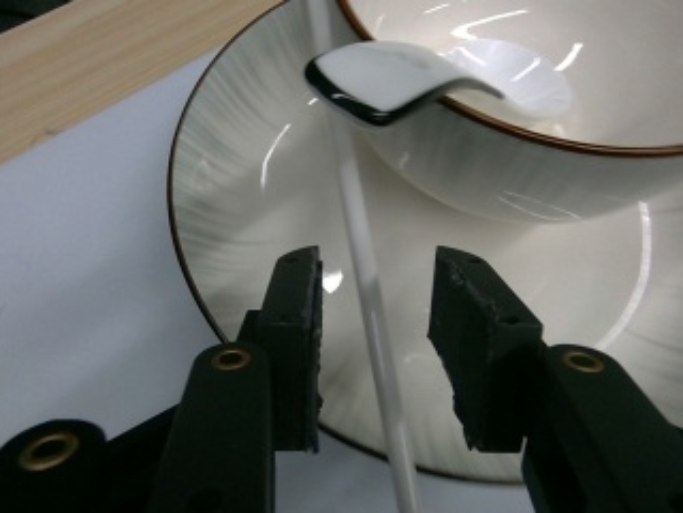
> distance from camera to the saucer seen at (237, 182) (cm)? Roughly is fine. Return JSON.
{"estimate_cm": 15}
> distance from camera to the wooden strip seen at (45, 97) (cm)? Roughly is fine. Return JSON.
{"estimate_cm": 21}
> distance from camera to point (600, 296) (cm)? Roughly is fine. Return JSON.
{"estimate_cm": 15}
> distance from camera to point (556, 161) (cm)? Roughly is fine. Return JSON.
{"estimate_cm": 9}
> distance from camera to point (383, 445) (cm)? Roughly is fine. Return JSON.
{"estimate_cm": 11}
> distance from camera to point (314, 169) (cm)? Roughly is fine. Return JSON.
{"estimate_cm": 17}
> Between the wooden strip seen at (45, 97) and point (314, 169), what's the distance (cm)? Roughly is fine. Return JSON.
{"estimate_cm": 14}
